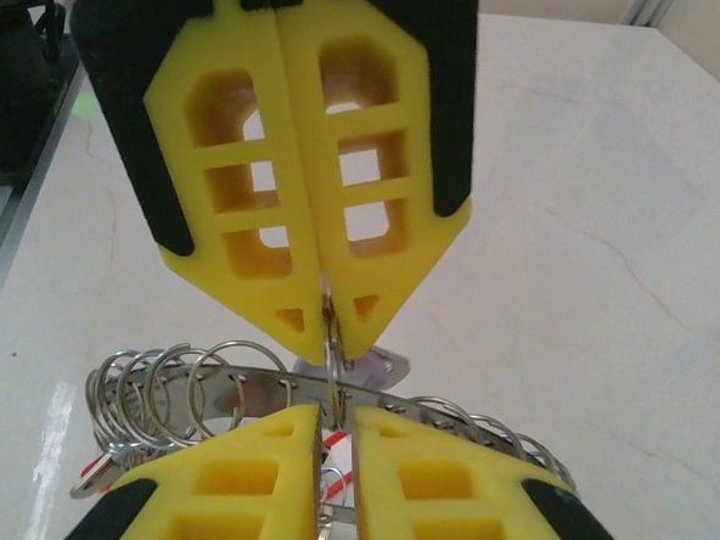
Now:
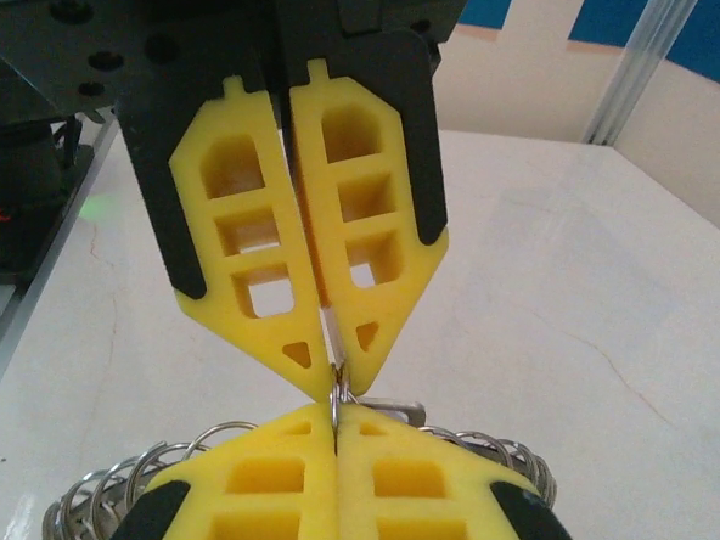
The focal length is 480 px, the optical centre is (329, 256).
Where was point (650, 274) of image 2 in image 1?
[681, 171]
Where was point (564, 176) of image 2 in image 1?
[598, 64]
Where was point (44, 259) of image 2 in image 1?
[39, 159]
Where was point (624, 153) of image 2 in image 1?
[669, 35]
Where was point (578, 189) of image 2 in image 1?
[612, 77]
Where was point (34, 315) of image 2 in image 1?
[33, 216]
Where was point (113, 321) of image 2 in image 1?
[113, 221]
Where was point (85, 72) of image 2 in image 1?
moved
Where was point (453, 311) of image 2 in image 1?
hidden
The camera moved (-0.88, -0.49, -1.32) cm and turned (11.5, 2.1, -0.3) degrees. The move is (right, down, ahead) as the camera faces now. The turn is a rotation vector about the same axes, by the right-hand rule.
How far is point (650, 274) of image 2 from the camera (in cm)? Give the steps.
In image 1: (681, 171)
Lens distortion: small
With the camera's turn undone = (681, 171) rotated by (-11.5, -2.1, 0.3) degrees = (650, 271)
Parallax in y = 271 - 274 = -3 px, too small to triangulate
Estimated depth ~ 46.8 cm
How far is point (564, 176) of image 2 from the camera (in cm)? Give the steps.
In image 1: (598, 64)
Lens distortion: small
With the camera's turn undone = (598, 64) rotated by (-11.5, -2.1, 0.3) degrees = (562, 172)
Parallax in y = 172 - 176 = -4 px, too small to triangulate
Estimated depth ~ 62.1 cm
